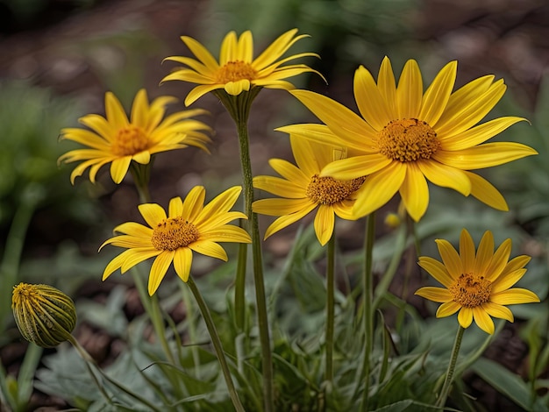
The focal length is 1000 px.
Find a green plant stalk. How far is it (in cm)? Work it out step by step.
Position in the image: (368, 307)
Endpoints: (365, 408), (370, 214)
Size in the image = √((370 - 365)² + (408 - 214)²) = 194 px
True size ≈ 5.6 cm
Depth = focal length × true size / size in the image = 1000 × 5.6 / 194 = 28.9 cm
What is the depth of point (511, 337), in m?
0.385
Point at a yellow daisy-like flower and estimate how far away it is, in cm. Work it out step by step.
Position in the image: (415, 136)
Endpoints: (278, 129), (536, 152)
Size in the image = √((536 - 278)² + (152 - 129)²) = 259 px
True size ≈ 6.5 cm
Depth = focal length × true size / size in the image = 1000 × 6.5 / 259 = 25.1 cm
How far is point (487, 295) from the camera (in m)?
0.259
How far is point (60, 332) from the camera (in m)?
0.264
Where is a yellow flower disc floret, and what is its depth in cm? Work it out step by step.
Position in the image: (408, 140)
Endpoints: (378, 139), (439, 142)
Size in the image = √((439 - 378)² + (142 - 139)²) = 61 px
True size ≈ 1.5 cm
Depth = focal length × true size / size in the image = 1000 × 1.5 / 61 = 24.6 cm
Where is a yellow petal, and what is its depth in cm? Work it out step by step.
Position in the image: (484, 155)
Endpoints: (431, 158), (537, 152)
Size in the image = √((537 - 431)² + (158 - 152)²) = 106 px
True size ≈ 2.6 cm
Depth = focal length × true size / size in the image = 1000 × 2.6 / 106 = 24.5 cm
